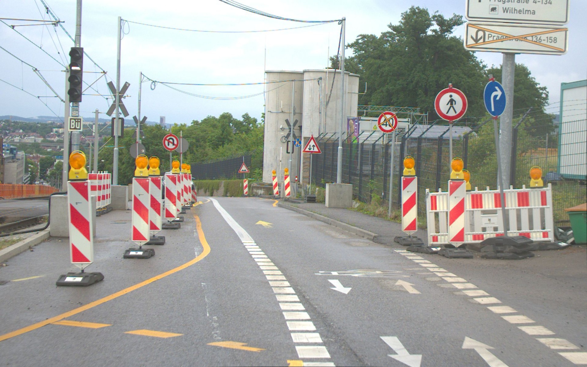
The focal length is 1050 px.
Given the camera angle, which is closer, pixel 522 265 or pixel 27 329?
pixel 27 329

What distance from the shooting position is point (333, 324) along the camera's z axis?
10091mm

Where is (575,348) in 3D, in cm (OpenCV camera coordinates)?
(237, 140, 876)

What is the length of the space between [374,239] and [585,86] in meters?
12.1

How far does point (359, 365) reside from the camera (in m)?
8.05

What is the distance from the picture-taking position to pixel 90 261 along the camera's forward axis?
13.2 metres

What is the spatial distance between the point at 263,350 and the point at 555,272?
24.1 feet

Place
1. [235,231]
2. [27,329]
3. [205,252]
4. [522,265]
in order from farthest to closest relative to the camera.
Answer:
1. [235,231]
2. [205,252]
3. [522,265]
4. [27,329]

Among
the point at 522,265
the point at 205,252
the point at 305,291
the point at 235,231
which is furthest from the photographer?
the point at 235,231

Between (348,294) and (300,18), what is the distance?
21.3m

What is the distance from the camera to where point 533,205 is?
1805cm

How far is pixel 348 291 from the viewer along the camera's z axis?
12.4m

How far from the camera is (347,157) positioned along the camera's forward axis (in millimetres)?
42565

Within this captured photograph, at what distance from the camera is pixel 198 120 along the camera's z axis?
37.2 m

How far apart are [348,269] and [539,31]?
21.9ft

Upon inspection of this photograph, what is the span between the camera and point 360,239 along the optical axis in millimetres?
20756

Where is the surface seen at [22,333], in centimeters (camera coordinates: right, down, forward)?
(-236, 133, 917)

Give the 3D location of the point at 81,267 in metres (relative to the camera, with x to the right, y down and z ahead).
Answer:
(-2.99, 1.24, 14.91)

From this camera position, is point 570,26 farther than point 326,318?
Yes

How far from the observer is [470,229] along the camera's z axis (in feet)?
57.4

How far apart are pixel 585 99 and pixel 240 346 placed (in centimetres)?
2335

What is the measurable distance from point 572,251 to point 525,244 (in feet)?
4.60
